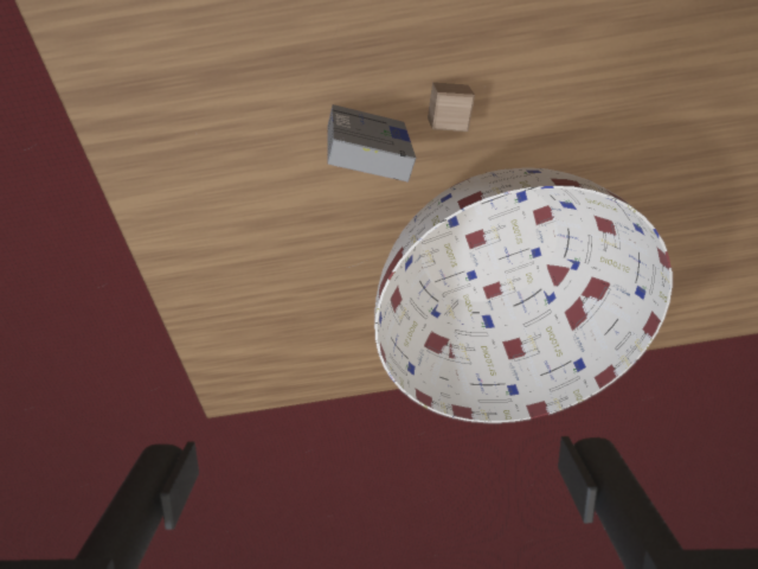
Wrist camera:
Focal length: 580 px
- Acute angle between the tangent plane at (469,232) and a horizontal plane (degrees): 0
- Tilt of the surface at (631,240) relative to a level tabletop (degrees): 71
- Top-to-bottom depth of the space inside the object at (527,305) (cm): 9.7
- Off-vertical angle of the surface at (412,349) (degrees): 22
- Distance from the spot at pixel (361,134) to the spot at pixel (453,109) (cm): 6.6
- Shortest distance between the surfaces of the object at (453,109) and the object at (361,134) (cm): 1.6
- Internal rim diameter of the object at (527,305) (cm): 19.7
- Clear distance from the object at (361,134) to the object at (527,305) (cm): 2.1
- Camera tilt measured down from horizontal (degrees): 54
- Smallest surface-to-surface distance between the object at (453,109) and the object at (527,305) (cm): 3.1
